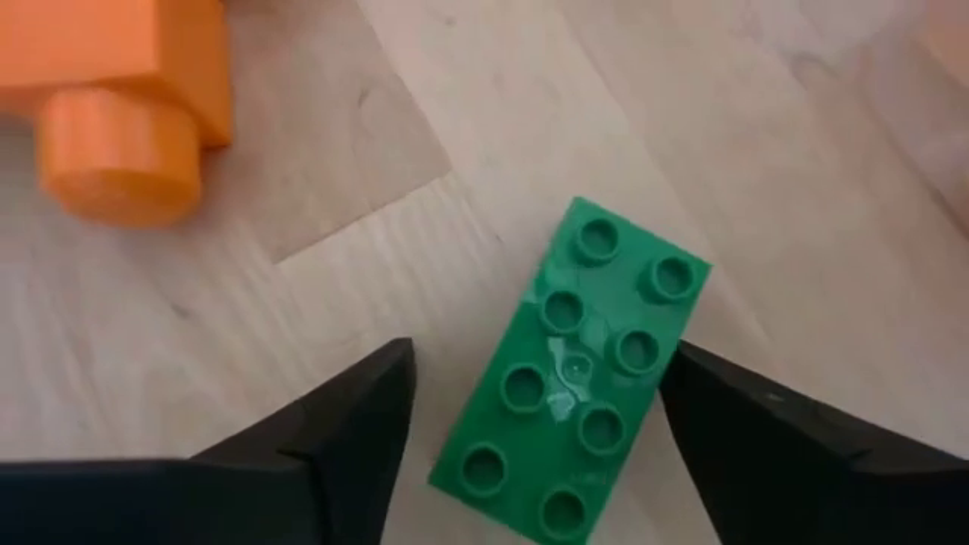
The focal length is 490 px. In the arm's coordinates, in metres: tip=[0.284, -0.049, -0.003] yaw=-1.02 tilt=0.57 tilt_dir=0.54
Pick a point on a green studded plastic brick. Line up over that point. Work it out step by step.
Green studded plastic brick: at (542, 433)
Spot straight below the gripper: (534, 360)
Error right in the image ≈ -0.002 m
Error up in the image ≈ -0.014 m
Image right, in the arm's axes = (cos(yaw), sin(yaw)) = (cos(-1.02), sin(-1.02)) = (0.523, -0.852)
Image up, in the arm's axes = (-sin(yaw), cos(yaw)) = (0.852, 0.523)
Move = error right · image right + error up · image up = -0.002 · (0.523, -0.852) + (-0.014) · (0.852, 0.523) = (-0.013, -0.006) m
Goal = tip + move = (0.284, -0.049) + (-0.013, -0.006) = (0.271, -0.055) m
Length of the move = √((-0.013)² + (-0.006)²) = 0.014 m
Lined up to begin with (within 0.02 m)? 0.014 < 0.02, so yes
